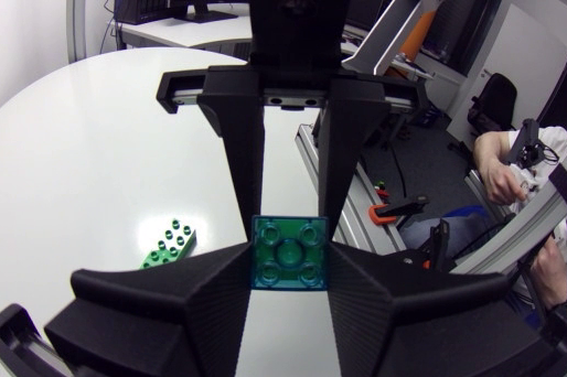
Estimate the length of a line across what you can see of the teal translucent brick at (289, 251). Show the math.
True size: about 3.1 cm
Opposite edges: (289, 217), (289, 289)
Size in the image = 289 - 217 = 72 px
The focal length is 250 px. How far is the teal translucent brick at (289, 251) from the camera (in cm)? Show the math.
Distance = focal length * true size / size in the image = 250 * 3.1 / 72 = 10.8 cm
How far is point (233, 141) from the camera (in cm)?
12.3
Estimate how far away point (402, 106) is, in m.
0.139
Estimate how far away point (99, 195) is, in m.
0.280
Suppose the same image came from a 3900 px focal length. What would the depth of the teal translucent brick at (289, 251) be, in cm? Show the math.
Distance = focal length * true size / size in the image = 3900 * 3.1 / 72 = 167.9 cm
